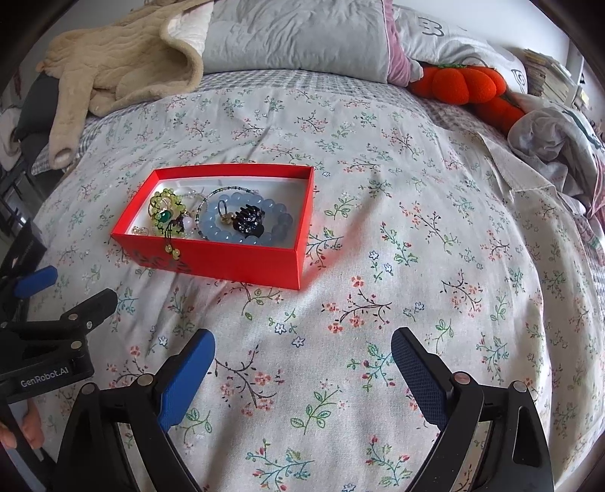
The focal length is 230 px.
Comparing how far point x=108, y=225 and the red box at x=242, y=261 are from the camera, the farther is point x=108, y=225.
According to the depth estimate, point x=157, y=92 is 34.5 centimetres from the camera.
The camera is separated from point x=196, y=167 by 20.0 centimetres.
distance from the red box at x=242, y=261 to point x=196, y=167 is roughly 12.0 centimetres
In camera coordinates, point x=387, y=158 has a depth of 32.1 centimetres.
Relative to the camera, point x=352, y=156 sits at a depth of 31.0 centimetres.
